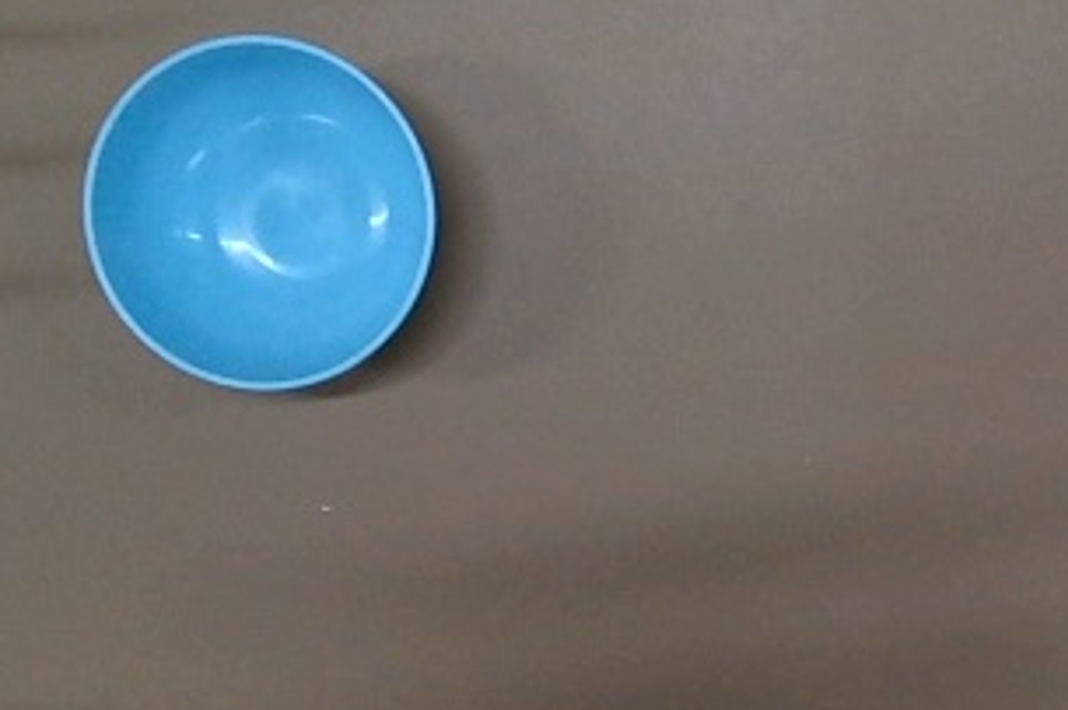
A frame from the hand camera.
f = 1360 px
Question: Which way should the blue bowl @ [257, 183] slide to reach the nearer side edge of the photo, right or left?
Answer: Left

Question: With the camera held level facing south, which way from centre lies the blue bowl @ [257, 183], east or west?
Answer: East

